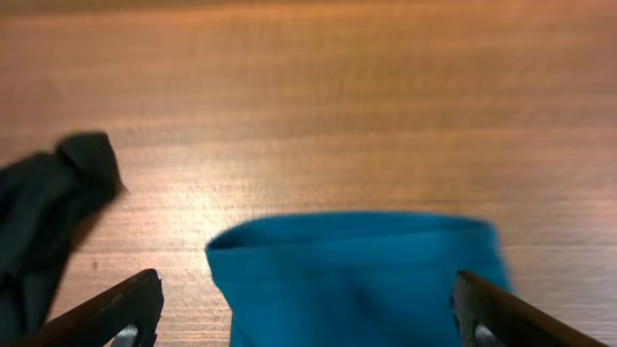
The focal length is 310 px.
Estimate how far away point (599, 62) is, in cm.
20.2
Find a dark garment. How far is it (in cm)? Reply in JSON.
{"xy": [59, 186], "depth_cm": 19.7}
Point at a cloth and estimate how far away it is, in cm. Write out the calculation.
Pixel: (333, 280)
Edge pixels: (214, 279), (507, 279)
Span in the image = 507 - 214 = 293 px
Physical span: about 17.9 cm
Depth = focal length * physical span / span in the image = 310 * 17.9 / 293 = 18.9 cm
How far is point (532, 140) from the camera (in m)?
0.20
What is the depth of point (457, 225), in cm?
19.2
